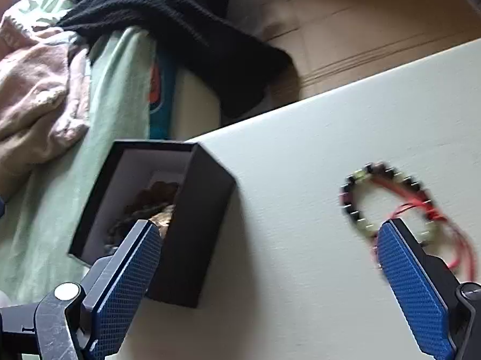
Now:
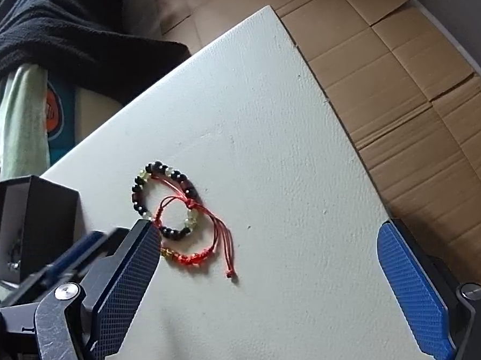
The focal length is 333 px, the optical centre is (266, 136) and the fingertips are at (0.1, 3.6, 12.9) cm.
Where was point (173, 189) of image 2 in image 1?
[403, 197]
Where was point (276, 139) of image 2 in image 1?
out of view
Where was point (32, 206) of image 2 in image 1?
[192, 179]
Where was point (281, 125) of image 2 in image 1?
out of view
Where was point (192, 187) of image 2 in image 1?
[431, 198]
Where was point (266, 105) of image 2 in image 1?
out of view
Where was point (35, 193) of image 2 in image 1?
[197, 165]
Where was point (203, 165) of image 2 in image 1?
[441, 177]
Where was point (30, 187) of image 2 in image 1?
[192, 157]
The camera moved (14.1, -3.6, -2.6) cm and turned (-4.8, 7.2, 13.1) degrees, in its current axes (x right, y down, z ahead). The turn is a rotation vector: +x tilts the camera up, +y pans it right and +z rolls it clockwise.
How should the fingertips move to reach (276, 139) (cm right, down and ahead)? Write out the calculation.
In image 1: out of view, so can't triangulate
Depth ≈ 22.2 cm
Right of the camera = (x - centre x) * depth / focal length = (276 - 266) * 22.2 / 333 = 0.7 cm
Down from the camera = (y - centre y) * depth / focal length = (139 - 136) * 22.2 / 333 = 0.2 cm
Offset = (right, down, depth) - fingertips = (0.7, 0.2, 22.2) - (0.1, 3.6, 12.9) = (0.6, -3.4, 9.3) cm
Between the fingers? no
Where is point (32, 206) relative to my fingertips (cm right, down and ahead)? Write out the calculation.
In image 1: (192, 179)
Lens distortion: too large to triangulate
Depth ≈ 24.5 cm
Right of the camera ≈ -21.5 cm
Down from the camera ≈ 6.4 cm
Offset = (right, down, depth) - fingertips = (-21.5, 6.4, 24.5) - (0.1, 3.6, 12.9) = (-21.6, 2.8, 11.6) cm
Between the fingers? no
